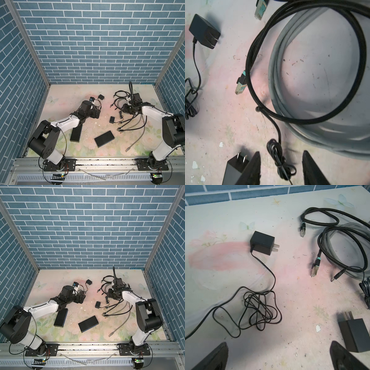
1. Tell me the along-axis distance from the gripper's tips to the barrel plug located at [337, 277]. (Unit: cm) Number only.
16.2
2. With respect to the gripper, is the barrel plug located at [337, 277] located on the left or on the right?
right
